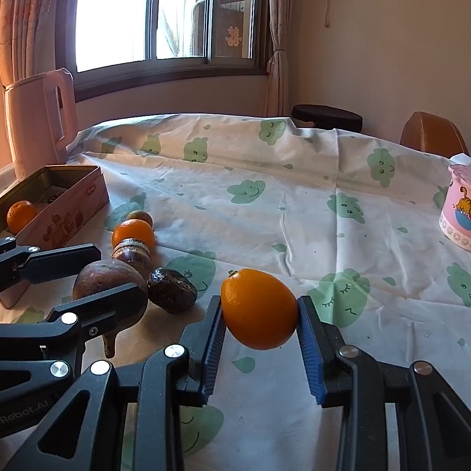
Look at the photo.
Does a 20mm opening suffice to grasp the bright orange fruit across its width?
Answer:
No
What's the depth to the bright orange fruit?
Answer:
101mm
